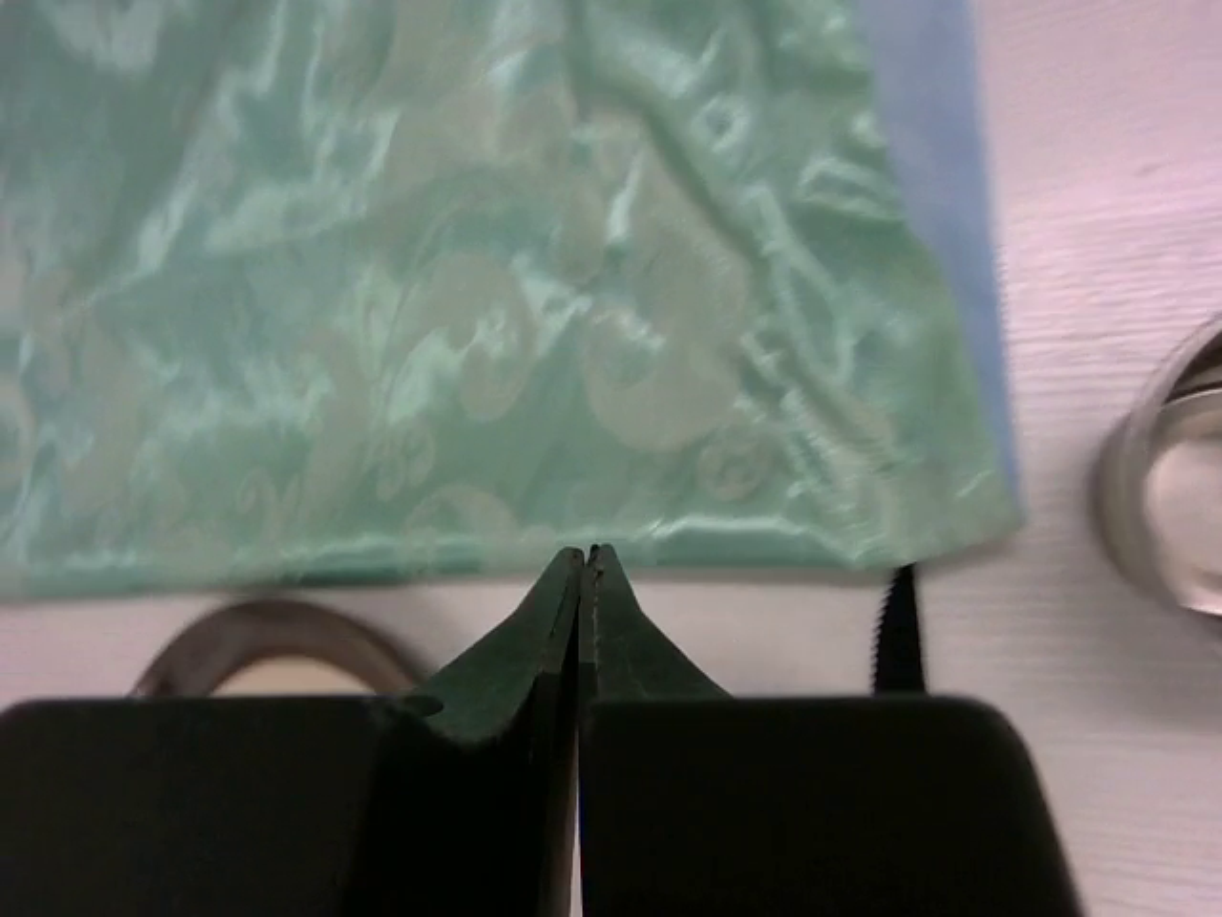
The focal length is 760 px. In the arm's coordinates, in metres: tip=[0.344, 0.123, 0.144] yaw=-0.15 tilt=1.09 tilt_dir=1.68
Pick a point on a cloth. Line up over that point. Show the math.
Cloth: at (388, 287)
Going straight down, the gripper lands at: (743, 567)
Error right in the picture ≈ -0.149 m
Error up in the picture ≈ 0.121 m
Picture right, in the arm's axes = (cos(yaw), sin(yaw)) = (cos(-0.15), sin(-0.15)) = (0.989, -0.149)
Picture up, in the arm's axes = (-sin(yaw), cos(yaw)) = (0.149, 0.989)
Move = error right × picture right + error up × picture up = -0.149 × (0.989, -0.149) + 0.121 × (0.149, 0.989) = (-0.129, 0.142) m
Target = tip + move = (0.344, 0.123) + (-0.129, 0.142) = (0.215, 0.265) m
Length of the move = √((-0.129)² + 0.142²) = 0.192 m
Lined up to begin with (within 0.02 m)? 0.192 ≥ 0.02, so no
